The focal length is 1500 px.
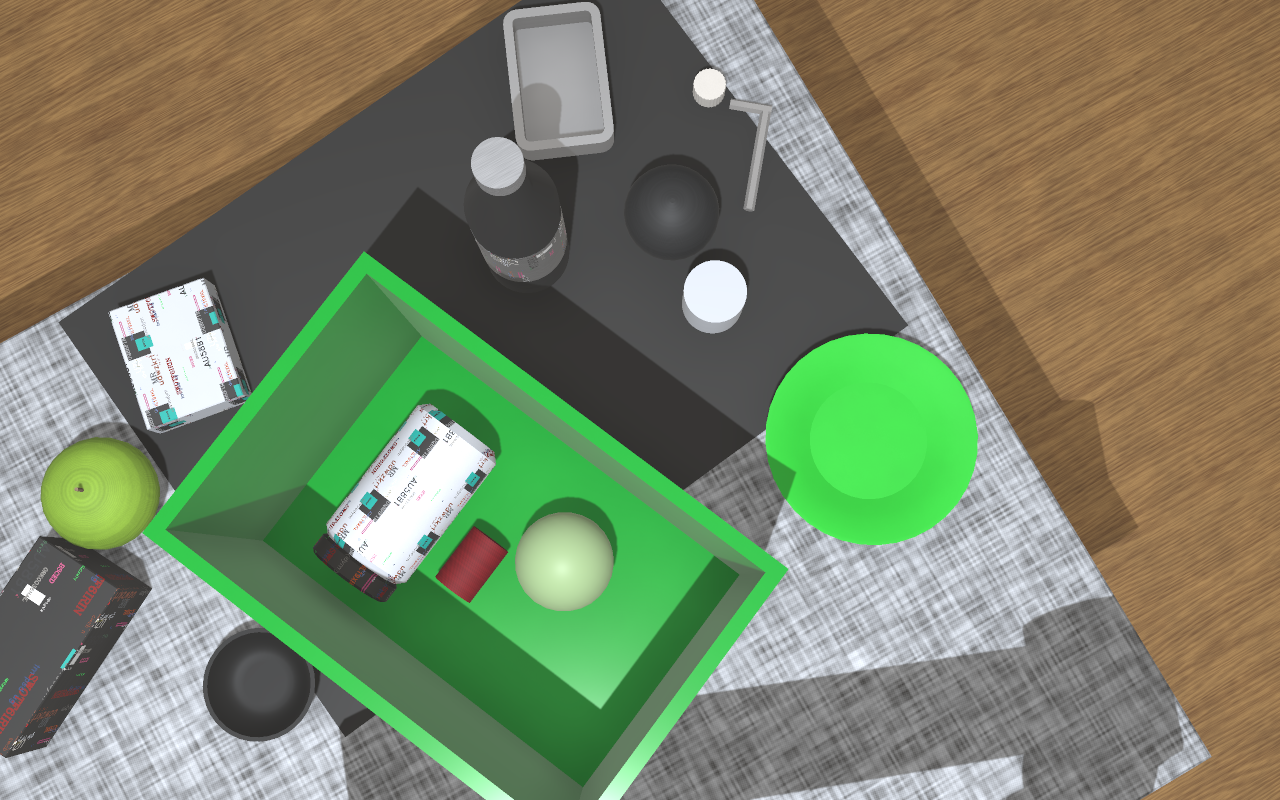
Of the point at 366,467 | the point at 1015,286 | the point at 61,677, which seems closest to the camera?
the point at 61,677

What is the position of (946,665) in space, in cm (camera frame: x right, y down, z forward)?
(21.4, 18.5, 104.3)

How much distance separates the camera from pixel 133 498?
3.278 feet

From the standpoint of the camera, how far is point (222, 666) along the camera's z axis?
3.379ft

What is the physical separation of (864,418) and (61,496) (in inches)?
21.57

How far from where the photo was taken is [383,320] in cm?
95.0

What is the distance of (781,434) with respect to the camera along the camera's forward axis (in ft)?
3.435

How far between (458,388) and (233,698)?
264 mm

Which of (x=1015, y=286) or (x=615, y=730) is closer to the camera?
(x=615, y=730)

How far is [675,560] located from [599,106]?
332 mm

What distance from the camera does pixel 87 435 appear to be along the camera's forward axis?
3.487 feet

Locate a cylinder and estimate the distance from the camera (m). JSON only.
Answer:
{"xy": [471, 564], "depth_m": 1.018}

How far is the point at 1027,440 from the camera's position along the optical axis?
1909 mm

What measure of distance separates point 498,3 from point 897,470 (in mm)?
1149

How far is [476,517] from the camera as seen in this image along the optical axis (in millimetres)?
1052

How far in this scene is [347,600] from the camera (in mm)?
1045

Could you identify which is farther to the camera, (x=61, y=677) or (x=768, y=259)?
(x=768, y=259)

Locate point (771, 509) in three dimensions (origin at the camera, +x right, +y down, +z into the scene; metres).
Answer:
(0.093, 0.077, 1.057)

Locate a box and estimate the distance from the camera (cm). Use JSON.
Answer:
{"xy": [180, 356], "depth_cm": 103.8}
